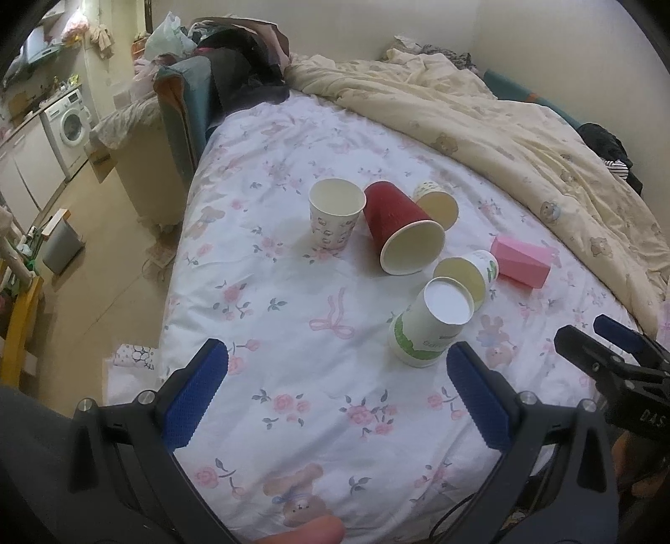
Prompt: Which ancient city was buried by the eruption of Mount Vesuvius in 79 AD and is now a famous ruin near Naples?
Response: Pompeii

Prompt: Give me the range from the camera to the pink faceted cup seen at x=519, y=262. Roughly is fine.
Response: 31 cm

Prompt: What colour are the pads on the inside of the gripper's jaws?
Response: Dark blue

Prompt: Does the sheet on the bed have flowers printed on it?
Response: Yes, the sheet is printed with pink flowers.

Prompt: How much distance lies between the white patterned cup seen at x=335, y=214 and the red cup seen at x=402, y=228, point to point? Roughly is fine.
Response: 8 cm

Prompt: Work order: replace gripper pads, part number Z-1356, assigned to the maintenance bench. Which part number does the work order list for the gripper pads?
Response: Z-1356

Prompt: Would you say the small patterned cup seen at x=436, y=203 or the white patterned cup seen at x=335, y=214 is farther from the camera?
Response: The small patterned cup

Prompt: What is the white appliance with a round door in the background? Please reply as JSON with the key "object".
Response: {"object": "washing machine"}

